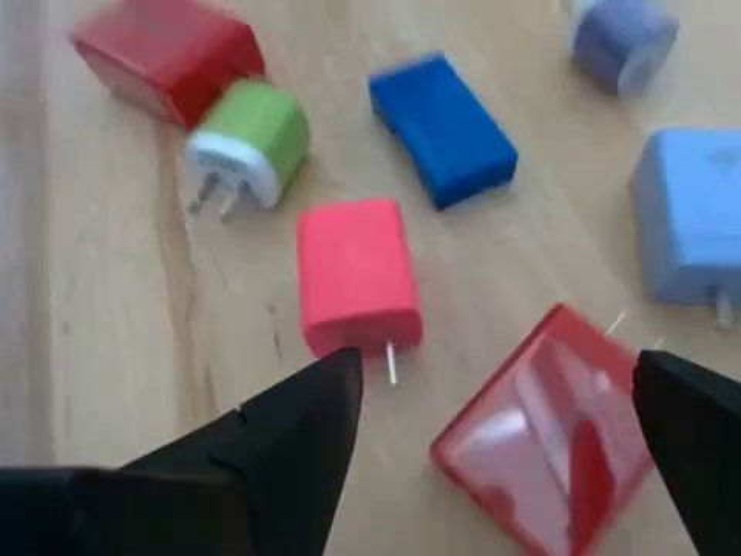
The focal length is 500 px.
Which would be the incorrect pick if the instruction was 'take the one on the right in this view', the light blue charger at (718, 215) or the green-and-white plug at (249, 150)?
the green-and-white plug
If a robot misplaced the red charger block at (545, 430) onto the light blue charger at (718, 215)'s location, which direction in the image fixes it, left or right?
left
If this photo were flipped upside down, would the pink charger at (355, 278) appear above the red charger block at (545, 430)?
no
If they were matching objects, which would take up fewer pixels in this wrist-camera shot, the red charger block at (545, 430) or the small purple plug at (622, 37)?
the small purple plug
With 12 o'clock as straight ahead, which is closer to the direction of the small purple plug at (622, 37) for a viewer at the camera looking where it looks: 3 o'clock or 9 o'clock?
3 o'clock
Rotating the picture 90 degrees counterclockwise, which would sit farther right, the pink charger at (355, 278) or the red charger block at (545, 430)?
the red charger block
